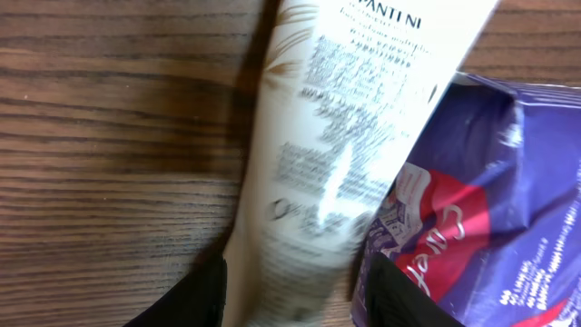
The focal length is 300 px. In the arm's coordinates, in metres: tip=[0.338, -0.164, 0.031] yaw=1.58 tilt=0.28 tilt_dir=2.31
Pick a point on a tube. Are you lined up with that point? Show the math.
Tube: at (366, 54)
Where the gripper would land: (288, 269)
Error right in the picture ≈ 0.022 m
Error up in the picture ≈ 0.066 m
Picture right, in the arm's axes = (cos(yaw), sin(yaw)) = (cos(1.58), sin(1.58)) = (-0.009, 1.000)
Picture up, in the arm's axes = (-sin(yaw), cos(yaw)) = (-1.000, -0.009)
Move = error right × picture right + error up × picture up = 0.022 × (-0.009, 1.000) + 0.066 × (-1.000, -0.009) = (-0.066, 0.021) m
Target = tip + move = (0.338, -0.164) + (-0.066, 0.021) = (0.272, -0.143) m
Distance to move = √((-0.066)² + 0.021²) = 0.069 m
Lined up (within 0.02 m)? 0.069 ≥ 0.02, so no
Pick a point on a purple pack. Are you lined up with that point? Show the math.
Purple pack: at (475, 228)
Where the gripper would land: (288, 269)
Error right in the picture ≈ 0.053 m
Error up in the picture ≈ 0.018 m
Picture right, in the arm's axes = (cos(yaw), sin(yaw)) = (cos(1.58), sin(1.58)) = (-0.009, 1.000)
Picture up, in the arm's axes = (-sin(yaw), cos(yaw)) = (-1.000, -0.009)
Move = error right × picture right + error up × picture up = 0.053 × (-0.009, 1.000) + 0.018 × (-1.000, -0.009) = (-0.018, 0.053) m
Target = tip + move = (0.338, -0.164) + (-0.018, 0.053) = (0.320, -0.111) m
Distance to move = √((-0.018)² + 0.053²) = 0.056 m
Lined up (within 0.02 m)? 0.056 ≥ 0.02, so no
